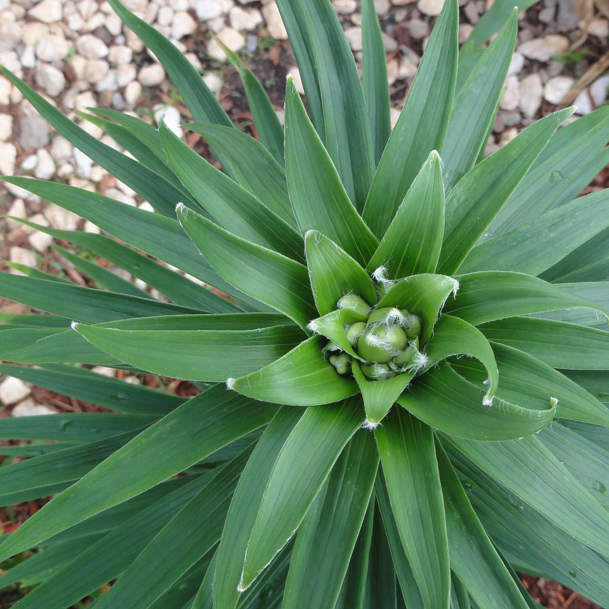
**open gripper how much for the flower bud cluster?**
Approximately 3.8 centimeters

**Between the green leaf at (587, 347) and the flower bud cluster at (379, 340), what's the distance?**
Approximately 9.0 centimeters

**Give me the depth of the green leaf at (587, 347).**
Approximately 32.7 centimeters

